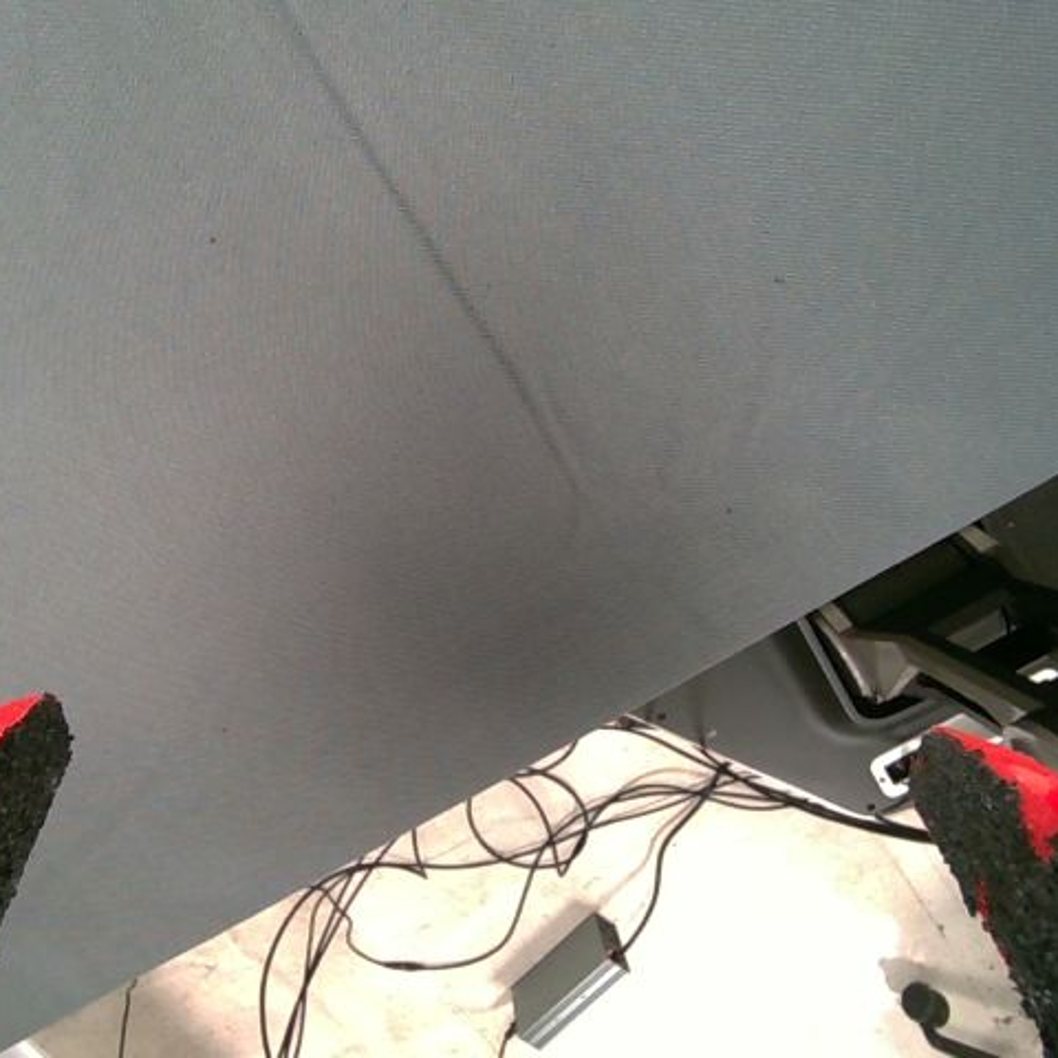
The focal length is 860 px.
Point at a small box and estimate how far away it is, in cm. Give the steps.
Location: (574, 975)
Edges: (545, 957), (588, 1005)
Span in the image = sqrt((588 - 545)^2 + (1005 - 957)^2) = 64 px
True span ≈ 9.7 cm
Depth = focal length * true span / span in the image = 860 * 9.7 / 64 = 130.3 cm
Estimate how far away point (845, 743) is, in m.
0.923
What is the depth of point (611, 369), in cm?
22.4
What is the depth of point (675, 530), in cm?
23.9
